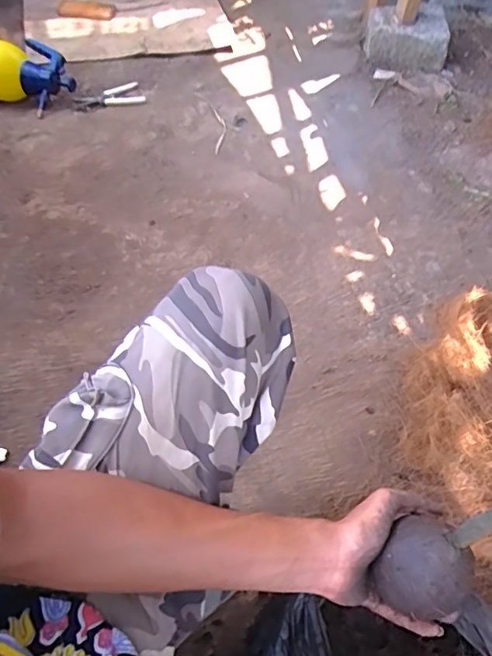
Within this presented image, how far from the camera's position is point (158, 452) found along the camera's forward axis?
0.400m

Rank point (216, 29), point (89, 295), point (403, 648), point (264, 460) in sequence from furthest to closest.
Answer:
point (216, 29)
point (89, 295)
point (264, 460)
point (403, 648)

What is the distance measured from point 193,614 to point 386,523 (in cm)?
18.4

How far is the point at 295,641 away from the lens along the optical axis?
19.85 inches

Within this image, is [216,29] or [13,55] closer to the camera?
[13,55]

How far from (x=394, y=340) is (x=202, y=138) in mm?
648

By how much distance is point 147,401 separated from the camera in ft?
1.323

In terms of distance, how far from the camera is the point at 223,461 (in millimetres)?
420

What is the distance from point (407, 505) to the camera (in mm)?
427

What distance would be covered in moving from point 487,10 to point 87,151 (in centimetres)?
127.5

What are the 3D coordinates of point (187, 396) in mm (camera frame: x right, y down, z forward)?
(-48, 57, 401)

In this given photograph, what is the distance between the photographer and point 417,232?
37.39 inches

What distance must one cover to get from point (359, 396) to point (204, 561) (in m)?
0.451

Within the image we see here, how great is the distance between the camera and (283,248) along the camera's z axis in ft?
3.083

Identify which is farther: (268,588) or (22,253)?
(22,253)

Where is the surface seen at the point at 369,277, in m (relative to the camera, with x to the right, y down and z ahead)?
(0.225, -0.093, 0.892)

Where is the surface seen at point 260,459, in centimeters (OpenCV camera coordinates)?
(2.1, 19.0, 70.4)

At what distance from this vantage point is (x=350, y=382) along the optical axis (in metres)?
0.772

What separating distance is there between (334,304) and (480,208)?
1.294ft

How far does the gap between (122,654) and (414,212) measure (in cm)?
88.8

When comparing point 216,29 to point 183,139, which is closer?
point 183,139

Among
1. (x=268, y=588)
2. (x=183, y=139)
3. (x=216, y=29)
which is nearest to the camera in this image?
(x=268, y=588)

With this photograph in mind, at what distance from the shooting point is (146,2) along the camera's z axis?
144.1 centimetres
